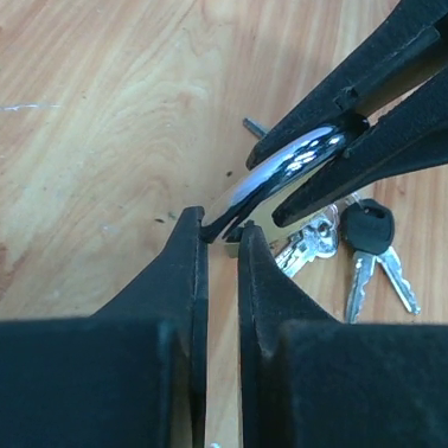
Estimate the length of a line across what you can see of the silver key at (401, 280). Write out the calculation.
True span ≈ 3.0 cm
Edge pixels: (384, 252), (420, 312)
Apparent span = √((420 − 384)² + (312 − 252)²) = 70 px
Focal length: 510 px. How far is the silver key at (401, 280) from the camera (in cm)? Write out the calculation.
Distance = focal length × true span / apparent span = 510 × 3.0 / 70 = 21.9 cm
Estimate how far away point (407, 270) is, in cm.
23.4
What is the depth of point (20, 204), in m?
0.192
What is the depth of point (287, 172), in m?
0.104
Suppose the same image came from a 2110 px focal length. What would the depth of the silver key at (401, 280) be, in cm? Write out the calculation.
Distance = focal length × true span / apparent span = 2110 × 3.0 / 70 = 90.4 cm
